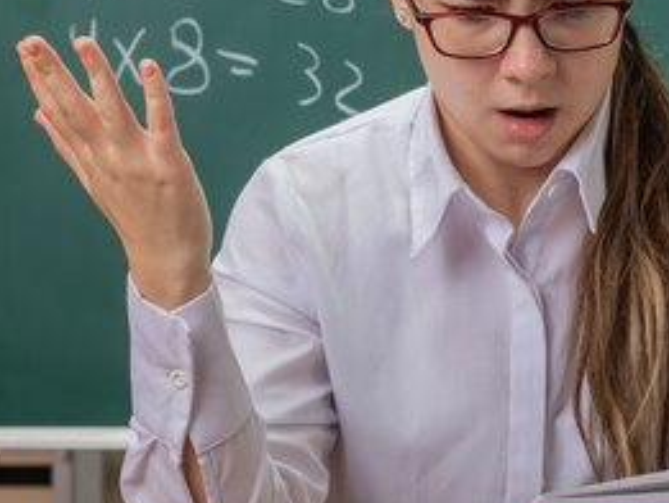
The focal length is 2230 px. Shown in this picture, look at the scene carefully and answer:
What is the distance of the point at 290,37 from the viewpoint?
2.55 metres

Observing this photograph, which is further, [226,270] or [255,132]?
[255,132]

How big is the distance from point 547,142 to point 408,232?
0.19 metres

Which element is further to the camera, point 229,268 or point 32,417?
point 32,417

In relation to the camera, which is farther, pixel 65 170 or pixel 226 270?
pixel 65 170

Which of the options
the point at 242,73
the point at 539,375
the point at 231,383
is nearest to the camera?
the point at 231,383

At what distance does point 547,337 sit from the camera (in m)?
1.88

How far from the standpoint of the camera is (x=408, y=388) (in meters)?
1.90

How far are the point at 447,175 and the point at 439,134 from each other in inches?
1.6

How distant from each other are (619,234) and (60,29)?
3.05 ft

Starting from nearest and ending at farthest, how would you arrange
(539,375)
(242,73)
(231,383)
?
(231,383)
(539,375)
(242,73)

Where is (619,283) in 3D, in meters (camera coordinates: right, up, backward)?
(0.24, -0.03, -1.84)

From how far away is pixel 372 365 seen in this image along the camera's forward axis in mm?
1904

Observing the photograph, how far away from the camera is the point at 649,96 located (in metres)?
1.92

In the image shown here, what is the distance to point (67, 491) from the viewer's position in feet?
10.7

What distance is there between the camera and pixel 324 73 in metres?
2.55

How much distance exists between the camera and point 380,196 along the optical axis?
6.31ft

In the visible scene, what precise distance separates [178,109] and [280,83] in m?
0.12

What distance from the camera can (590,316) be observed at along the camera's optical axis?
1840mm

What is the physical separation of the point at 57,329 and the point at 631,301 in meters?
0.94

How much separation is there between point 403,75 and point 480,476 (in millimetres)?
763

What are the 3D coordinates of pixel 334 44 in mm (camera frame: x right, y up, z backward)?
(0, 237, -2548)

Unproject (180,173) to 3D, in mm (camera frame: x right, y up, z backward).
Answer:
(-99, 50, -1430)
